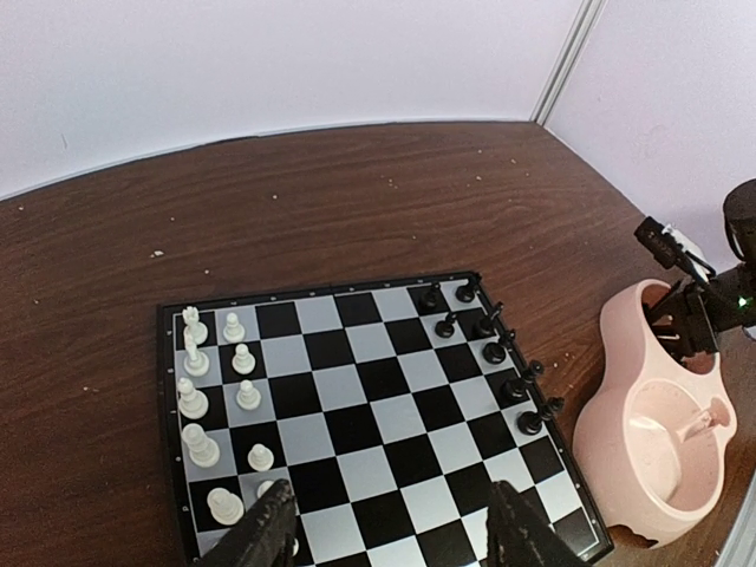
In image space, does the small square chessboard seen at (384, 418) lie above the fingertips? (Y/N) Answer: Y.
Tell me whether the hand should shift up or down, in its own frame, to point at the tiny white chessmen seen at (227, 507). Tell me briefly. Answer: It's down in the gripper's frame.
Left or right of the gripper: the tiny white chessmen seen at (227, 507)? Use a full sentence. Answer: The side of the gripper that the tiny white chessmen seen at (227, 507) is on is the left.
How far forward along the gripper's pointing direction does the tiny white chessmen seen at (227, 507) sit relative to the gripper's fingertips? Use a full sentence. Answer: For the fingertips to be even with the tiny white chessmen seen at (227, 507), the arm must advance 60 mm.
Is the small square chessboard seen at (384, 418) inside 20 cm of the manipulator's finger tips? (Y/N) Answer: Y.
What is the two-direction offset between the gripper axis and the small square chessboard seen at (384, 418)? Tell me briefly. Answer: Move 6 mm to the left and 97 mm down.
